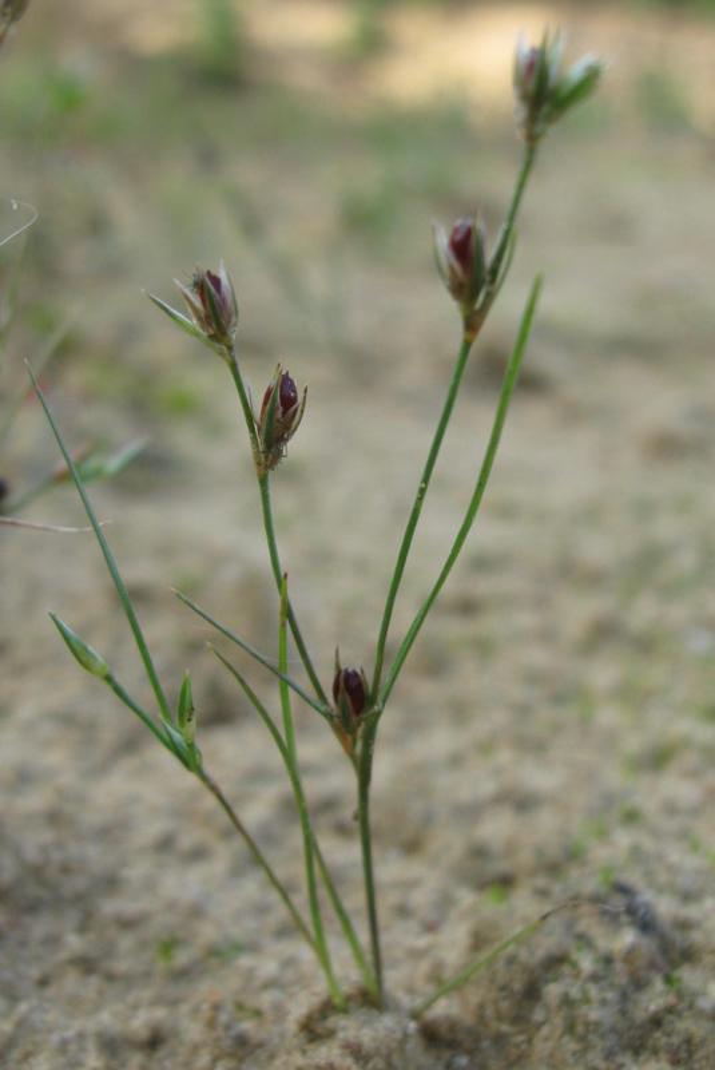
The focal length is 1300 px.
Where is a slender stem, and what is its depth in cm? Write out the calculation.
Location: (448, 407)
Endpoints: (372, 696), (532, 146)
Apparent size = √((532 - 372)² + (696 - 146)²) = 573 px
Real size ≈ 2.9 cm
Distance = focal length · real size / apparent size = 1300 · 2.9 / 573 = 6.6 cm
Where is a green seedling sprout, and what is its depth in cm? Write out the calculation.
Location: (271, 450)
Endpoints: (332, 998), (519, 42)
Apparent size = √((519 - 332)² + (998 - 42)²) = 974 px
Real size ≈ 5.1 cm
Distance = focal length · real size / apparent size = 1300 · 5.1 / 974 = 6.8 cm
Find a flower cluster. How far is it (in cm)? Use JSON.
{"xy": [548, 84], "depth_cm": 6.6}
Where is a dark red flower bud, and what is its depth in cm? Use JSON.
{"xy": [278, 419], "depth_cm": 6.8}
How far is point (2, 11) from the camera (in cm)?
7.7
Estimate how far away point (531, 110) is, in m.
0.067
